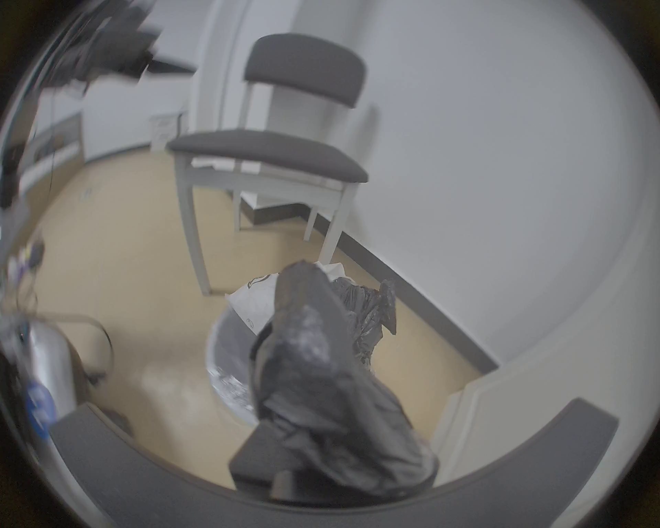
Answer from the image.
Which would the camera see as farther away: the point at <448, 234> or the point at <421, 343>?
The point at <421, 343>.
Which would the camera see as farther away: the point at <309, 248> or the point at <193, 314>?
The point at <309, 248>.
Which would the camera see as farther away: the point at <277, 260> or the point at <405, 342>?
The point at <277, 260>.
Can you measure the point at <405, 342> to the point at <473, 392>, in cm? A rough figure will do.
28cm.
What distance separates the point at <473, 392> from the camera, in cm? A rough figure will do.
34cm.
